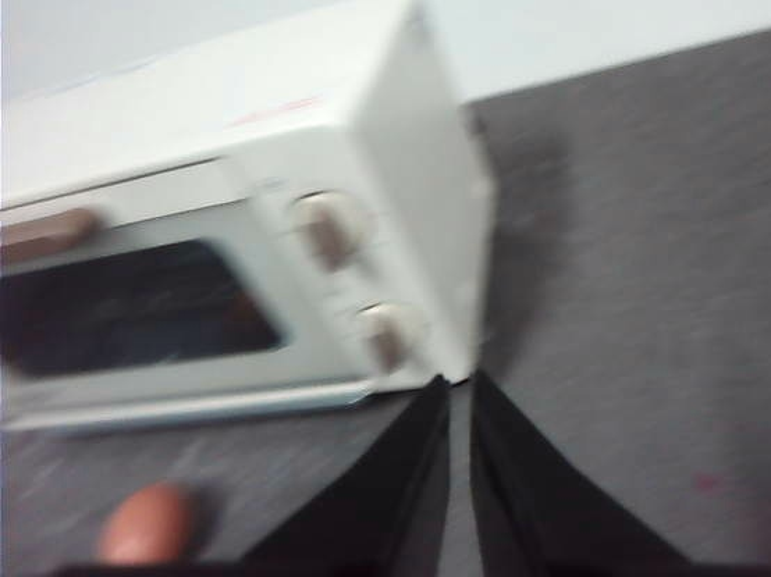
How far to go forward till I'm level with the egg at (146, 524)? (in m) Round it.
0.16 m.

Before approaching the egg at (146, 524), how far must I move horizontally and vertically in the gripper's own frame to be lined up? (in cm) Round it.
Left by 17 cm; down by 20 cm.

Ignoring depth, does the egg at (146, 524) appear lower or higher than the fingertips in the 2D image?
Lower.

